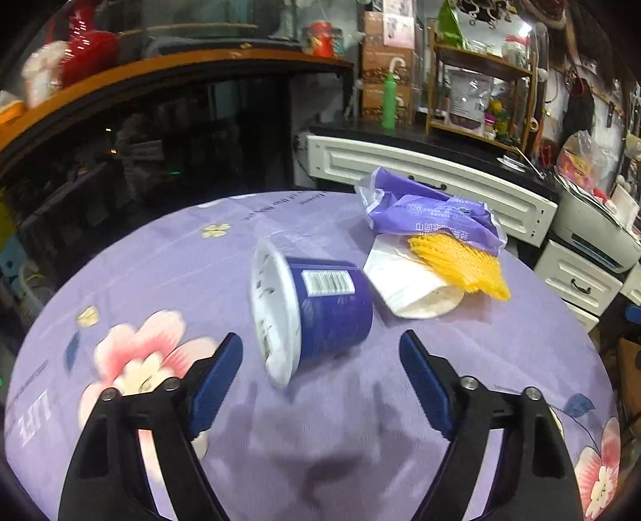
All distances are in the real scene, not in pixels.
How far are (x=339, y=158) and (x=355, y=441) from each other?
2.385ft

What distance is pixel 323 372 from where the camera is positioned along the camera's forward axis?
163mm

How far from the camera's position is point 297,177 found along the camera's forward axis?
1.300 metres

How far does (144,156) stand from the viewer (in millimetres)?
1298

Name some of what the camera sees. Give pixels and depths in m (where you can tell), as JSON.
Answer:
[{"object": "yellow foam net", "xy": [460, 263]}, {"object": "purple bag", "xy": [432, 216], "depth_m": 0.204}, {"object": "white paper", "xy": [405, 286], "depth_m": 0.186}, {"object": "tipped dark-blue plastic tub", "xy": [316, 308], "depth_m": 0.126}]

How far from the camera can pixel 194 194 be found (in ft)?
4.080

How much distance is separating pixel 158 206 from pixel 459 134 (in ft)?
5.039

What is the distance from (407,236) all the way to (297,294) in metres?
0.154

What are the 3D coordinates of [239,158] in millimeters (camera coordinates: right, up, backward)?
(-492, 661, -1315)

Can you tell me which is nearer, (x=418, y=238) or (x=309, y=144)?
(x=418, y=238)

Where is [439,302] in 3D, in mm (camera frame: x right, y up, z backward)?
(98, -28, -187)

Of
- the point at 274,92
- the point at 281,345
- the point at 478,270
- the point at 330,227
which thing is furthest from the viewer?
the point at 274,92

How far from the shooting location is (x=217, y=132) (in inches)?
46.18

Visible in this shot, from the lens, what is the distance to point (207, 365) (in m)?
0.084

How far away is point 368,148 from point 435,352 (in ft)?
2.028

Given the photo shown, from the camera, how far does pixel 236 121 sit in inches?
46.12

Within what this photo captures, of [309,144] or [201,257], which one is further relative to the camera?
[309,144]

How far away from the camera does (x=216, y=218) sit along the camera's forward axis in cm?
32.3
